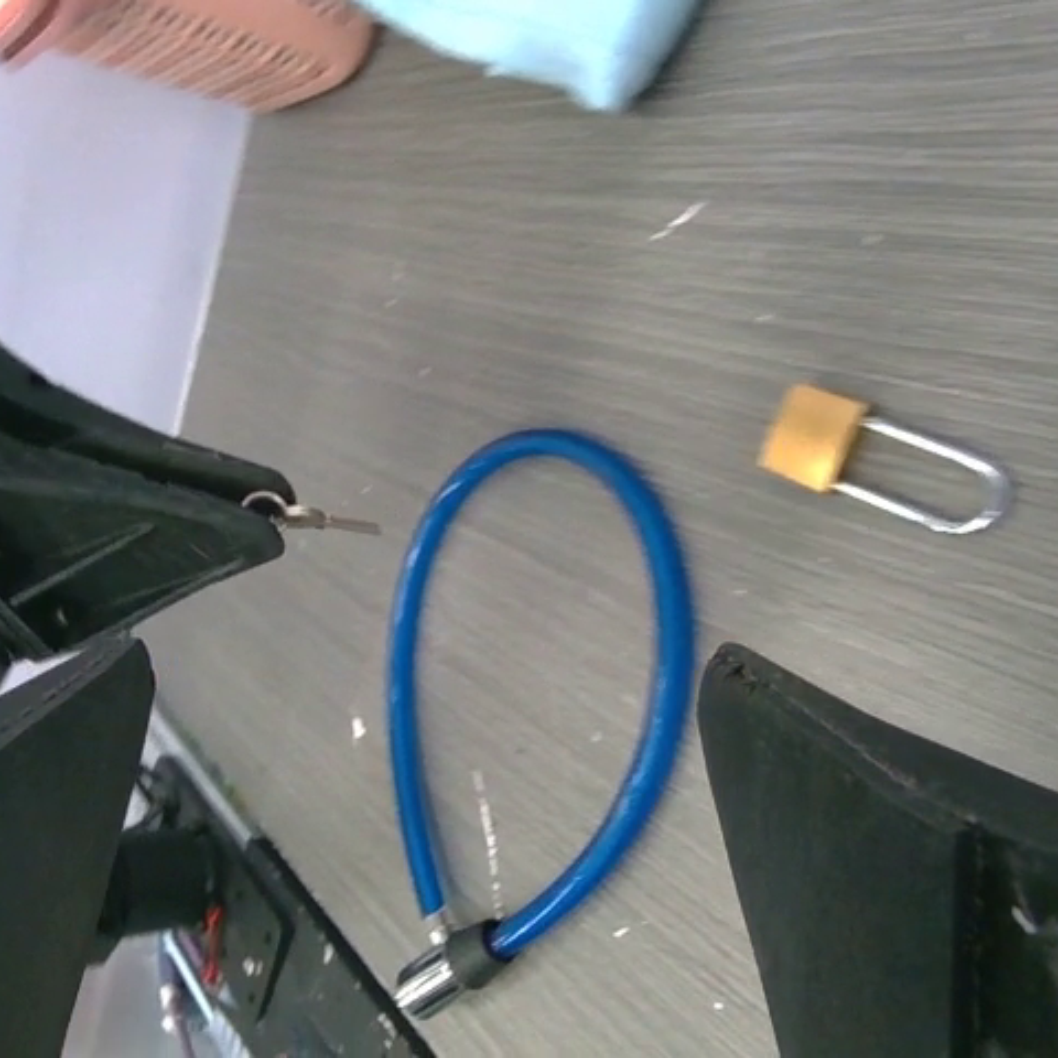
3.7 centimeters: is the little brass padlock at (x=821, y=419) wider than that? No.
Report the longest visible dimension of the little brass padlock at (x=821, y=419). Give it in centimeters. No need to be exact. About 7 centimeters.
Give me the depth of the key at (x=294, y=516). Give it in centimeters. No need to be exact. About 28 centimeters.
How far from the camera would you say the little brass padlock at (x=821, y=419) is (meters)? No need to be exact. About 0.30 meters.
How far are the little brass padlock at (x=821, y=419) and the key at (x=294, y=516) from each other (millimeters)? About 166 millimeters.
